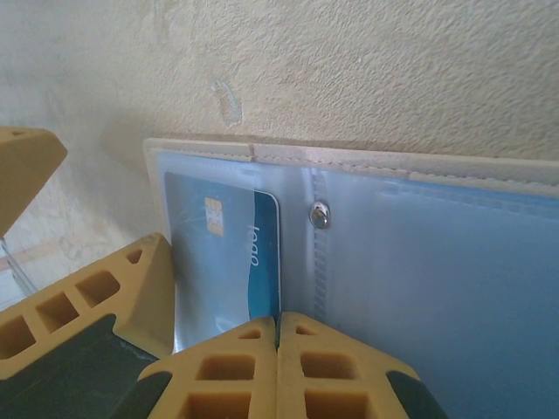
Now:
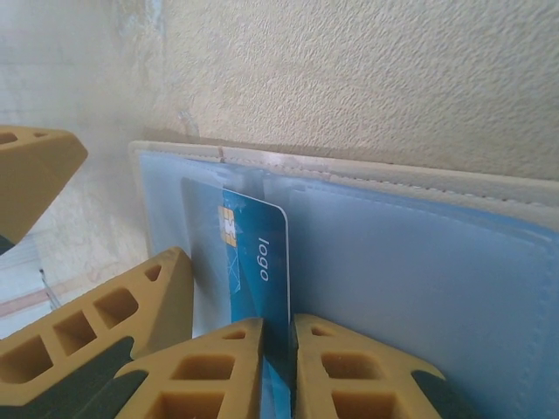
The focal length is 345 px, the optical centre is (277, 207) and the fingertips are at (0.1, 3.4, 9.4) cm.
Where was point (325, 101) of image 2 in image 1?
[459, 92]
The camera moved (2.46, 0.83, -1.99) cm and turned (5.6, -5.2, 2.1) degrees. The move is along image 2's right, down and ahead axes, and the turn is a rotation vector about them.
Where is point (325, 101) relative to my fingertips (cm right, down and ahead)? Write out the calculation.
Match in image 1: (459, 92)
Lens distortion: small
Corrected for the turn = (459, 92) rotated by (-5.6, 5.2, -2.1) degrees = (491, 116)
Disparity in x = 491 - 325 = 166 px
Pixels from centre = 491 - 277 = 214 px
Depth = (focal length · move right - pixels from centre · move ahead) / disparity = (345 · 2.46 - 214 · (-1.99)) / 166 = (848.7 - (-425.86)) / 166 = 1274.56 / 166 = 7.7 cm
Right of the camera = (x - centre x) · depth / focal length = (325 - 277) · 7.7 / 345 = 1.1 cm
Down from the camera = (y - centre y) · depth / focal length = (101 - 207) · 7.7 / 345 = -2.4 cm
From the fingertips = (right, down, depth) - fingertips = (1.1, -2.4, 7.7) - (0.1, 3.4, 9.4) = (1.0, -5.8, -1.7) cm
Between the fingers? no
